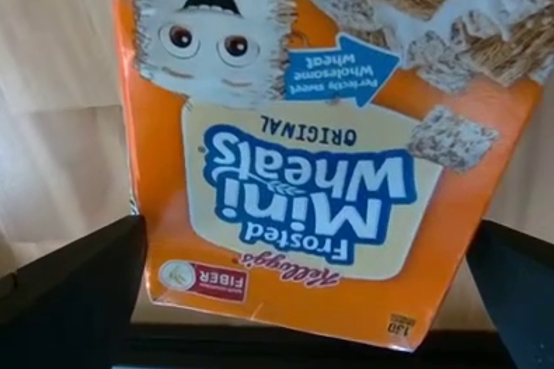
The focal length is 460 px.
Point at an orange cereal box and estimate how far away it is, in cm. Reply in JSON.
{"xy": [342, 27], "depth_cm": 7.1}
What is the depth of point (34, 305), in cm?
6.5
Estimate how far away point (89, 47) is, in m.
0.125
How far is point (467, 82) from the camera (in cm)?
7.3
